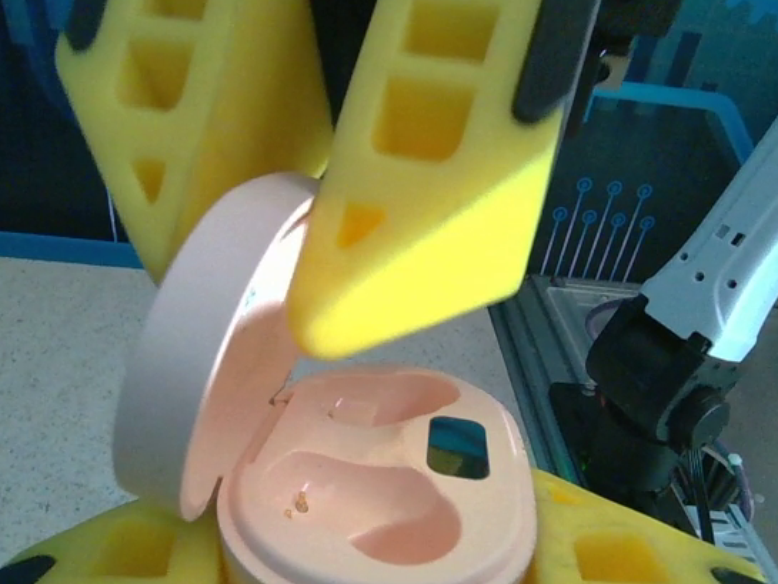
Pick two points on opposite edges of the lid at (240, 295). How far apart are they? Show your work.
Real span ≈ 3.9 cm
Edges: (148, 498), (295, 176)
Span in pixels = √((295 - 148)² + (498 - 176)²) = 354 px
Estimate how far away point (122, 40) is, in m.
0.073
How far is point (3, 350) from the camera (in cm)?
49.2
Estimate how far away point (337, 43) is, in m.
0.107
